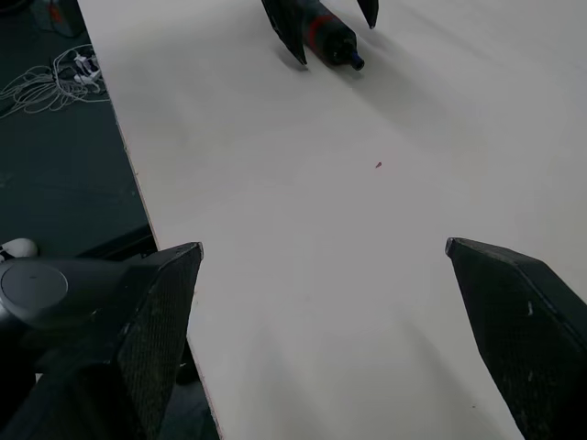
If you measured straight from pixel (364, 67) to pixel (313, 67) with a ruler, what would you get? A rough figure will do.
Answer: 2 in
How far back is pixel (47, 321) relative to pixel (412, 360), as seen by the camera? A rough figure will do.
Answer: 7 in
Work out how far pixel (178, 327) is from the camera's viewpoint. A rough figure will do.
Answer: 3 in
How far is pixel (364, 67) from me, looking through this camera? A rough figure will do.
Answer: 13 in
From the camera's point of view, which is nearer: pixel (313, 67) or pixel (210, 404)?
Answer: pixel (210, 404)
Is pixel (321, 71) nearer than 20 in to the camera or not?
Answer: yes
